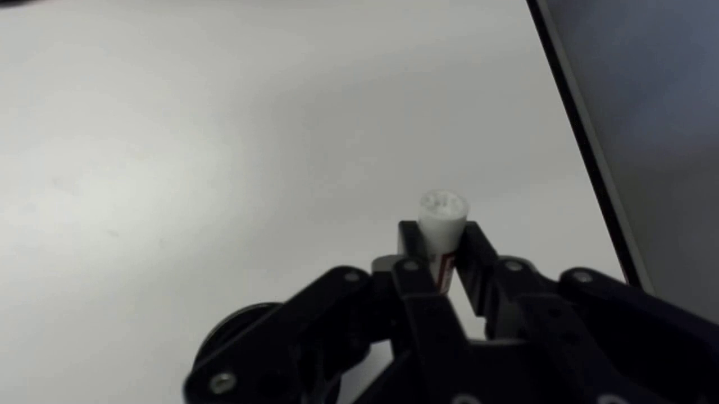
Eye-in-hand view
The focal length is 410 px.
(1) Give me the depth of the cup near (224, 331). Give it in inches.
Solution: About 12.6 inches
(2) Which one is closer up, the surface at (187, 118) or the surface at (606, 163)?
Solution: The surface at (187, 118)
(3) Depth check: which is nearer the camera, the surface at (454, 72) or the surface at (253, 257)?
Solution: The surface at (253, 257)
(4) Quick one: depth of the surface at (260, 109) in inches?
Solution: About 16.2 inches
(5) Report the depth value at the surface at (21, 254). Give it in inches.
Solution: About 14.2 inches
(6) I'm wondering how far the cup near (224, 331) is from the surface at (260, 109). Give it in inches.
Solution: About 8.4 inches
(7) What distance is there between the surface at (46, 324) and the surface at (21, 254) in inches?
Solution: About 2.6 inches
